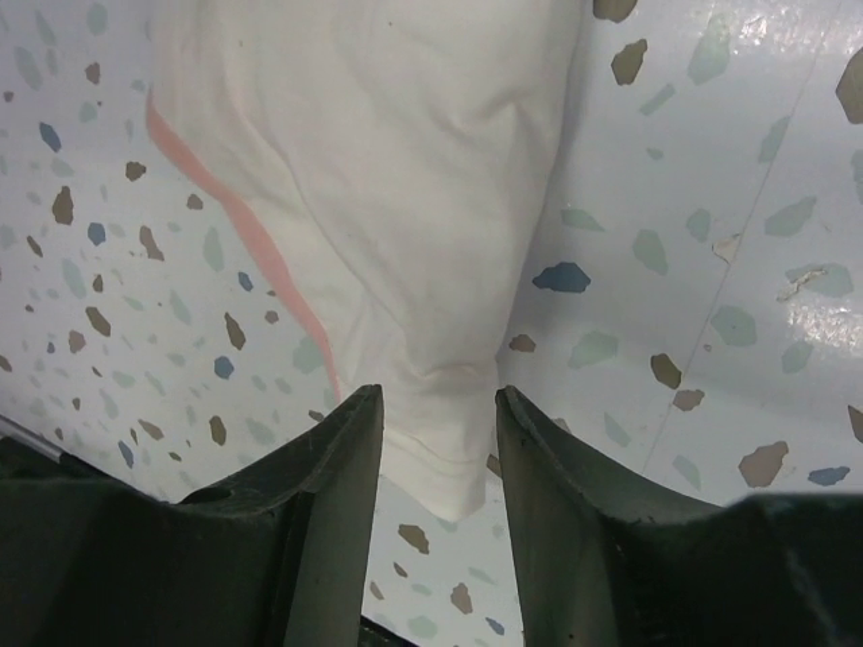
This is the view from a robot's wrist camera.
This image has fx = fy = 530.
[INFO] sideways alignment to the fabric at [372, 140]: 0.8 inches to the left
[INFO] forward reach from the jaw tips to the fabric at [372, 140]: 2.8 inches
